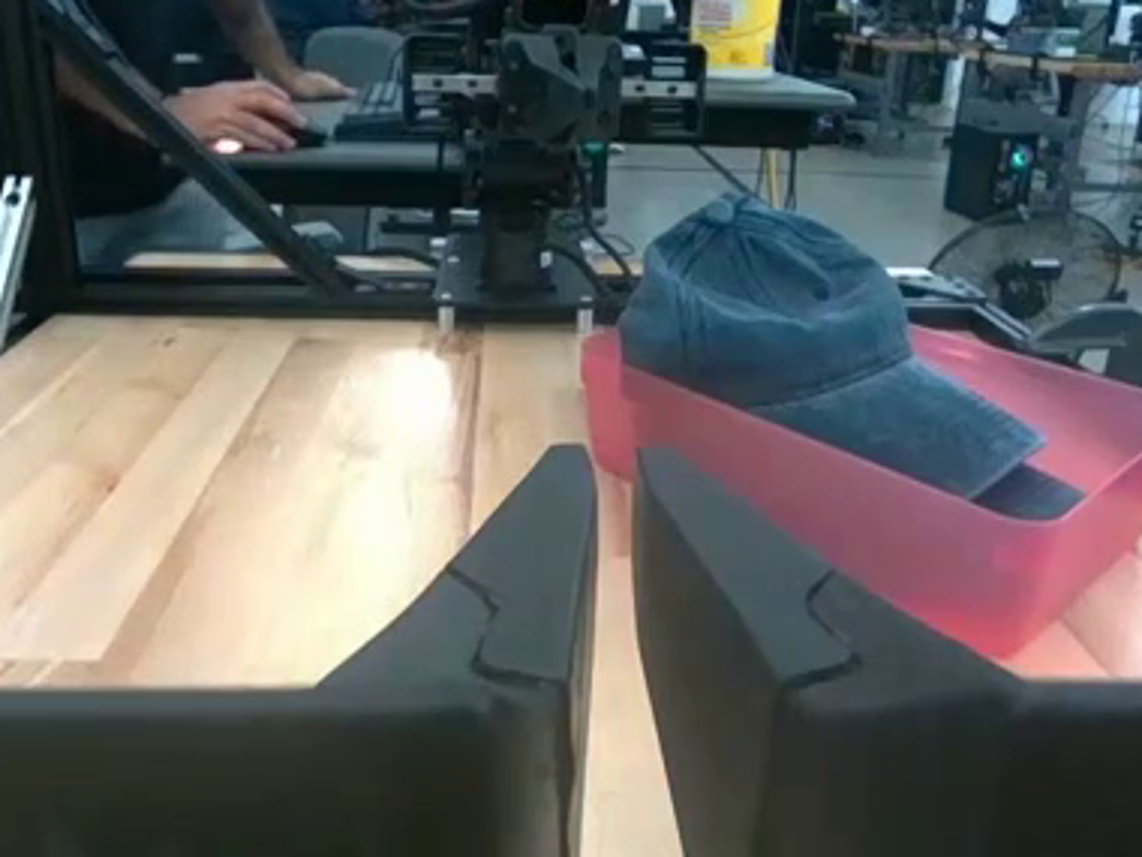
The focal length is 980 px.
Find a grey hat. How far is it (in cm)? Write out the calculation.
Pixel: (761, 320)
Edges: (648, 264), (980, 397)
Apparent span = √((980 - 648)² + (397 - 264)²) = 358 px
Actual span ≈ 17.6 cm
Distance = focal length × actual span / apparent span = 980 × 17.6 / 358 = 48.2 cm
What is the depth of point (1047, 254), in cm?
287.2
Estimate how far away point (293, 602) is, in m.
0.418
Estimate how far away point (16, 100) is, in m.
0.710
